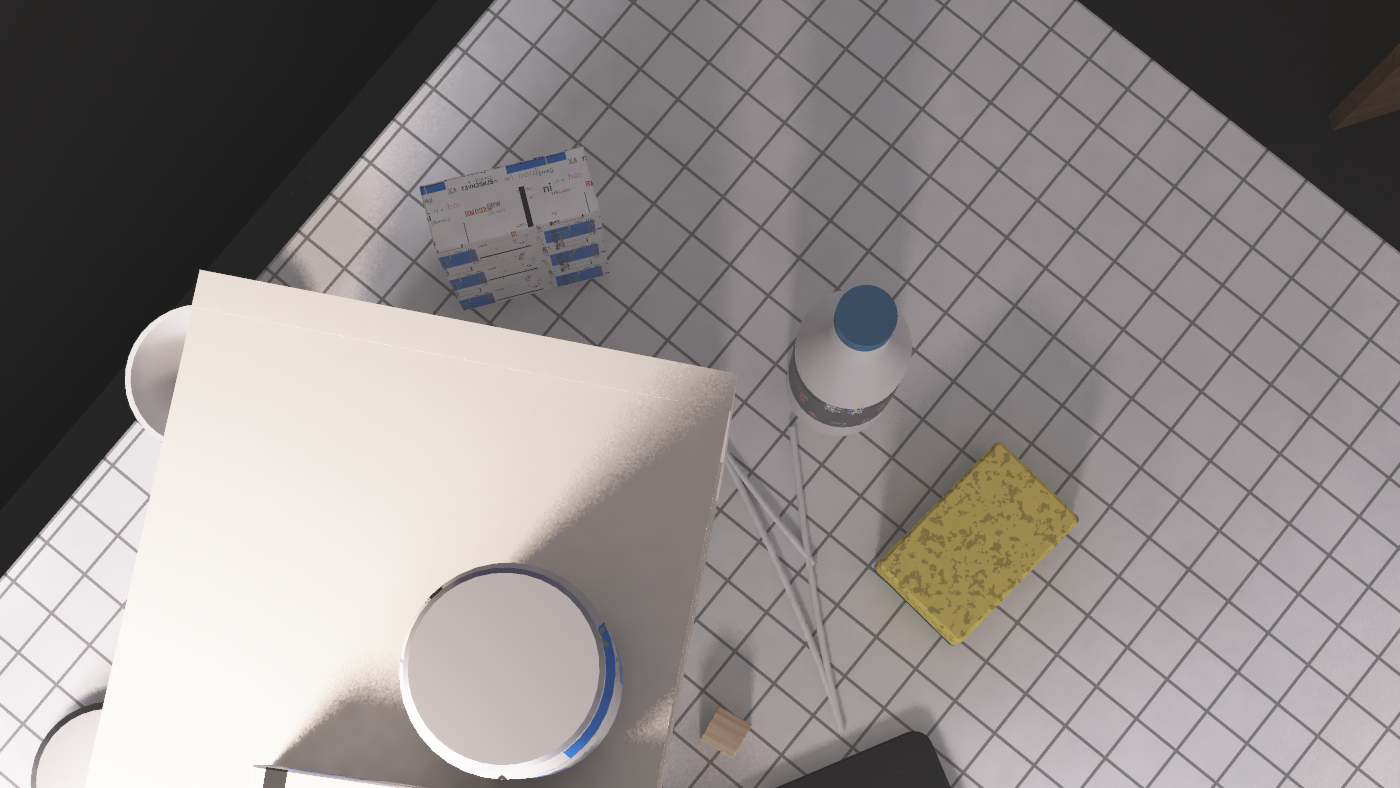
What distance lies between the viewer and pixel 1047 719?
147.4 centimetres

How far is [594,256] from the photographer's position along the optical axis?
4.742ft

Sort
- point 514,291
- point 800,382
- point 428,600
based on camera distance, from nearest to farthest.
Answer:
point 428,600 < point 800,382 < point 514,291

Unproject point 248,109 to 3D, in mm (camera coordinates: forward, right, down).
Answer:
(2098, -359, -227)

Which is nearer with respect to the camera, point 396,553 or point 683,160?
point 396,553

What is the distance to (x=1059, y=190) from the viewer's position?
4.976 ft

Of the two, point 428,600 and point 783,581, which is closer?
point 428,600

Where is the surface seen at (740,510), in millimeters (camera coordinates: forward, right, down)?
(1490, 23, 66)

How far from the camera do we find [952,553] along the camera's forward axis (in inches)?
57.13

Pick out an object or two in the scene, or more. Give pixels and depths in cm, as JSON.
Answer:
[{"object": "cube", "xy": [725, 732], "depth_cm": 145.1}, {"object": "bottle", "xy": [848, 360], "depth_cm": 131.7}]

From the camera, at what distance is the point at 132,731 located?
1.079m

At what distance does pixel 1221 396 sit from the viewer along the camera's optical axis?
59.08 inches

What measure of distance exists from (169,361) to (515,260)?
8.45 inches

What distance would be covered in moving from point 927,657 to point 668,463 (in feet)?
1.394

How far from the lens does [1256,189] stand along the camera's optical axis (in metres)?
1.518

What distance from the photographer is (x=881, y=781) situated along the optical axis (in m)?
1.461

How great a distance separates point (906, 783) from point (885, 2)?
449 millimetres

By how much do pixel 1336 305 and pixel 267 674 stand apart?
70.9 centimetres
